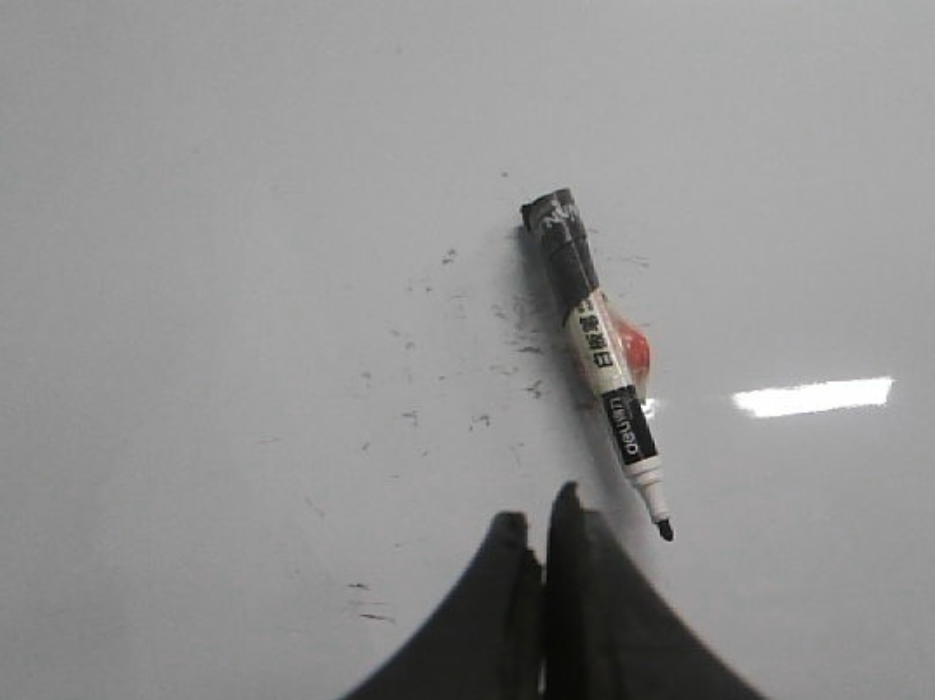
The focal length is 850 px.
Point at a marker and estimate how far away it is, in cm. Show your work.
Position in the image: (554, 220)
Edges: (543, 196), (669, 539)
Size in the image = √((669 − 543)² + (539 − 196)²) = 365 px
True size ≈ 13.8 cm
Distance = focal length × true size / size in the image = 850 × 13.8 / 365 = 32.1 cm
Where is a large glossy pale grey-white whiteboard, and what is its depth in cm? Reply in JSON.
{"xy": [282, 371], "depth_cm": 34.3}
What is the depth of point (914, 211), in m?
0.352
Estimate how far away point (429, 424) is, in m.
0.342
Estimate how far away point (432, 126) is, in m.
0.356
